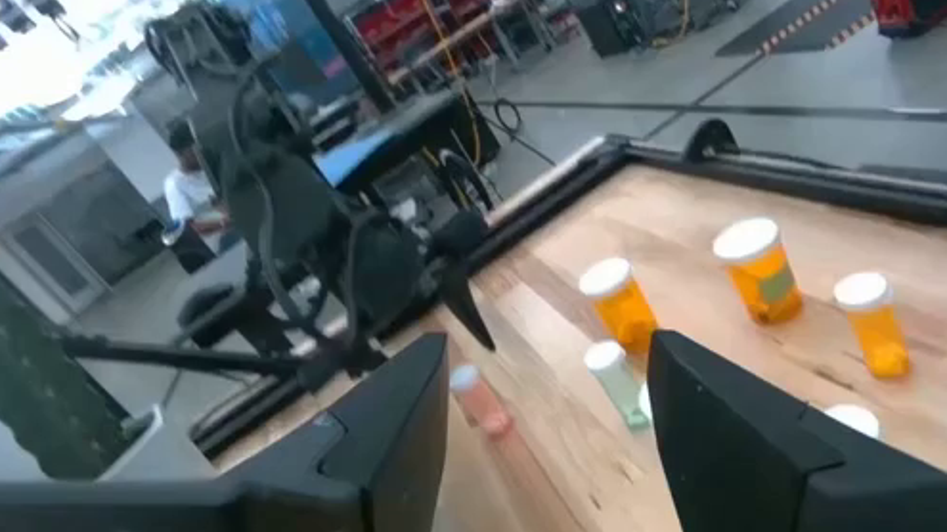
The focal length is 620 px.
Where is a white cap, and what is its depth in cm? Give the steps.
Location: (745, 240)
Edges: (715, 251), (776, 230)
Size in the image = √((776 − 715)² + (251 − 230)²) = 65 px
True size ≈ 4.3 cm
Distance from the camera = focal length × true size ÷ size in the image = 620 × 4.3 ÷ 65 = 41.0 cm
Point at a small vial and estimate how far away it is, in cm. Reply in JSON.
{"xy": [490, 420], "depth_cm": 52.5}
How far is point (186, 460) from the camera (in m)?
0.578
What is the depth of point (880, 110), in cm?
252.7
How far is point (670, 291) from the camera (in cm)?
55.7
